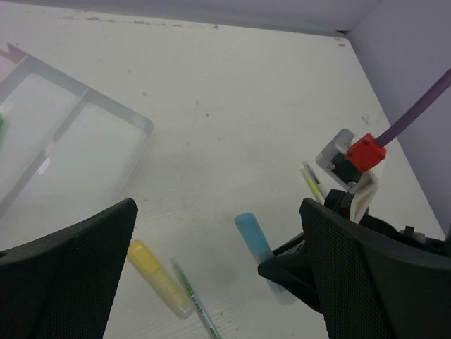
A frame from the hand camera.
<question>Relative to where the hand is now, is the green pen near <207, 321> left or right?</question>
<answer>left</answer>
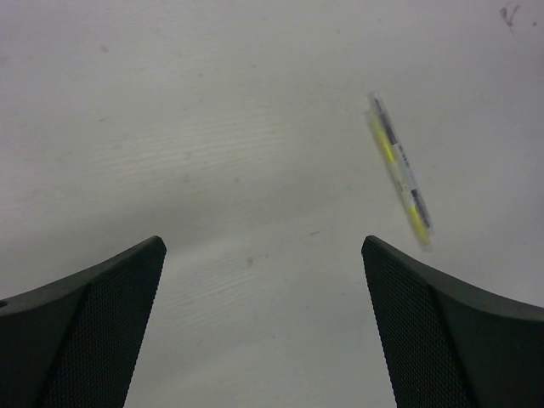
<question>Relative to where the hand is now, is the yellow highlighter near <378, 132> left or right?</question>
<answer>right</answer>
